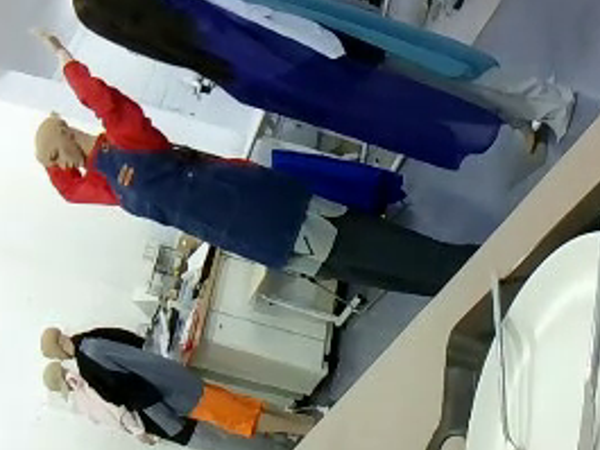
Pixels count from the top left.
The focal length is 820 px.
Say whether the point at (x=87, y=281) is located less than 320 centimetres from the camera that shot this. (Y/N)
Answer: N
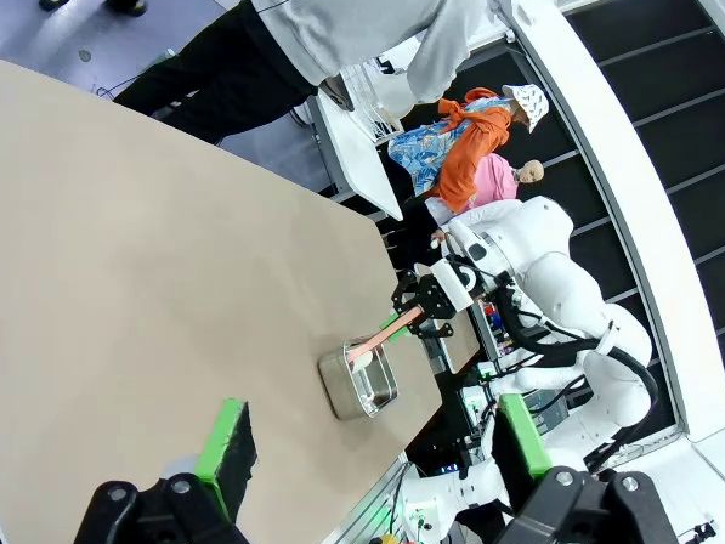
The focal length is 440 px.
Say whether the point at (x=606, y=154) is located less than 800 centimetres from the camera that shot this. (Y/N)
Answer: Y
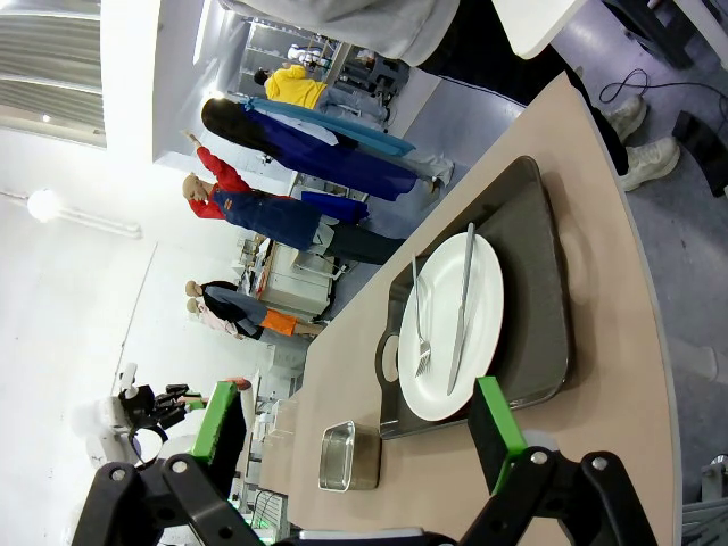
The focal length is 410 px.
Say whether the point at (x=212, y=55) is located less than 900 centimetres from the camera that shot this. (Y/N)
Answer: Y
